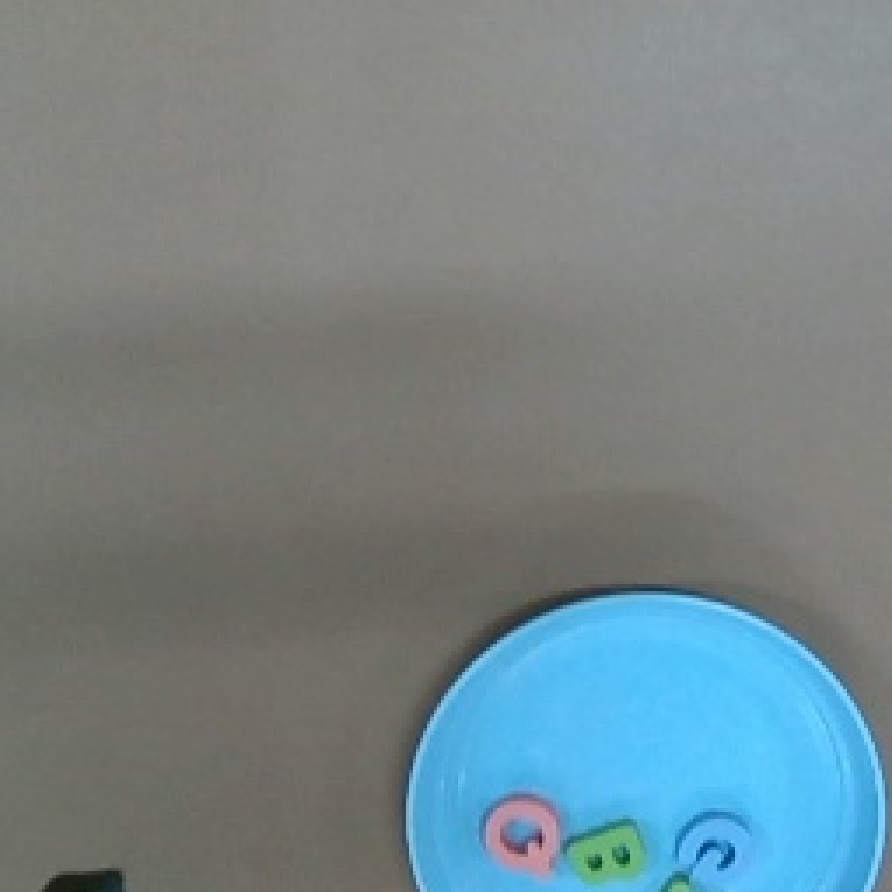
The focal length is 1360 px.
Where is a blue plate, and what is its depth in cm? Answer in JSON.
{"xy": [645, 764], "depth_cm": 57.7}
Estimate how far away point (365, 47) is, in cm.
53.1
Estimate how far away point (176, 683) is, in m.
0.573
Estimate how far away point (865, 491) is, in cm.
56.2
